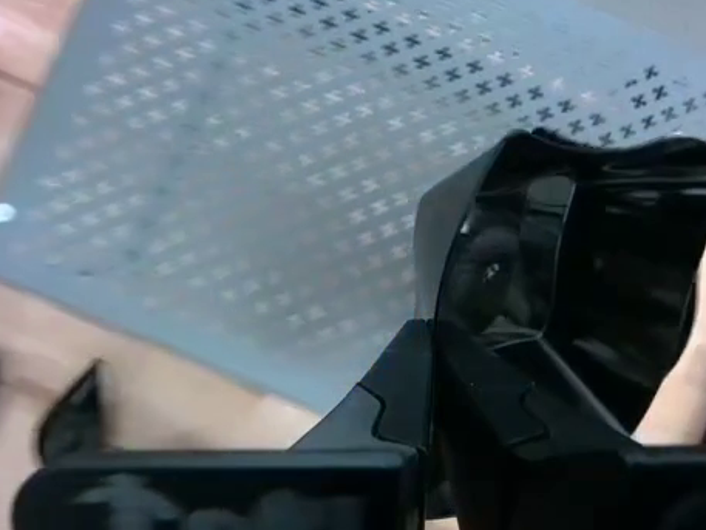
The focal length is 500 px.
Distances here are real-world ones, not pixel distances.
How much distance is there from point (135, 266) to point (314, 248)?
0.082 meters

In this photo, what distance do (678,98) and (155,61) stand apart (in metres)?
0.252

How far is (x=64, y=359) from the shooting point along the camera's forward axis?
1.292 feet

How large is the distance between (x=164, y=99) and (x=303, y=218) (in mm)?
85

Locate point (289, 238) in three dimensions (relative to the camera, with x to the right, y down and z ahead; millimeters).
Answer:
(-29, -12, 238)

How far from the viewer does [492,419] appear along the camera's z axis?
2.58 inches

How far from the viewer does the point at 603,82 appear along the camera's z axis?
0.769 feet

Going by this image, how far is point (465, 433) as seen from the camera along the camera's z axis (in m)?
0.079

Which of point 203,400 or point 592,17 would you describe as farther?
point 203,400

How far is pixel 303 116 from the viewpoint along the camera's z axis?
23.9 cm

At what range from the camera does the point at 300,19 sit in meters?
0.236

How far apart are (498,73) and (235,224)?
0.143 metres

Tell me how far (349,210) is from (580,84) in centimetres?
12.8

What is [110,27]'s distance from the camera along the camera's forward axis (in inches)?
9.51

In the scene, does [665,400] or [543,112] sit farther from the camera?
[665,400]

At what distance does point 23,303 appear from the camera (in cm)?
39.7

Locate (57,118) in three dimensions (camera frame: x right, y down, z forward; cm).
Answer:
(-13.5, -6.8, 24.1)

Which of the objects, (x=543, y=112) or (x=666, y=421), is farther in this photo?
(x=666, y=421)

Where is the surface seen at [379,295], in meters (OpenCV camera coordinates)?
(0.013, 0.014, 0.235)

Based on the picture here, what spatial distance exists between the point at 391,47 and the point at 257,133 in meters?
0.075

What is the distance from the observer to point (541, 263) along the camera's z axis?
0.448 feet
